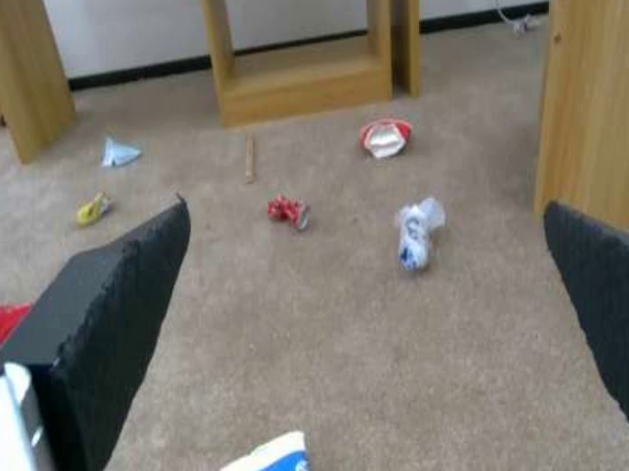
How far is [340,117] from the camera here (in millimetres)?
1413

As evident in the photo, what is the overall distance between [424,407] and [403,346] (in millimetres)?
101

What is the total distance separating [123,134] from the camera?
1.56 metres

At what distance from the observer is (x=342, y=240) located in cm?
94.6

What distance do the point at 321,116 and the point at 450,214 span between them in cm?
62.3

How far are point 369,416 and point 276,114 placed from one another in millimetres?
988

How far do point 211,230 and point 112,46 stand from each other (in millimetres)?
1317

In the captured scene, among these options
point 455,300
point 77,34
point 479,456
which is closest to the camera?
point 479,456

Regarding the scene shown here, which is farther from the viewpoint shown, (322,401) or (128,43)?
(128,43)

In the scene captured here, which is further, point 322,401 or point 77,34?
point 77,34

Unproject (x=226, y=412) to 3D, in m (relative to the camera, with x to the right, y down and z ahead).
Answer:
(-0.135, 0.204, 0.678)

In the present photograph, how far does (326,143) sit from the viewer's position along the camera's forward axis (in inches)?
51.00

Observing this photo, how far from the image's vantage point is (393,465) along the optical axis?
1.911 feet

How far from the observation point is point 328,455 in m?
0.61

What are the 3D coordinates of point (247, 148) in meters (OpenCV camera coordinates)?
(-0.206, -0.203, 1.340)

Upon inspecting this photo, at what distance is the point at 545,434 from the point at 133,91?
185.9cm

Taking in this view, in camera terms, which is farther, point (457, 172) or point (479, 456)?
point (457, 172)

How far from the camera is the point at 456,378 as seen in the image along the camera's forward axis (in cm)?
66.1

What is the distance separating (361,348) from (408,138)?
65.8 centimetres

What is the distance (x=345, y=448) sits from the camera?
60.9cm

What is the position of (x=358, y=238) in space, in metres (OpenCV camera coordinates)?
(0.095, 0.004, 0.944)

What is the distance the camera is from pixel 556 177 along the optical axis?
862 millimetres

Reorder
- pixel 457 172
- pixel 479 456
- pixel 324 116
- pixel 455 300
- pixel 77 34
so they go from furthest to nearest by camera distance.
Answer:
pixel 77 34, pixel 324 116, pixel 457 172, pixel 455 300, pixel 479 456
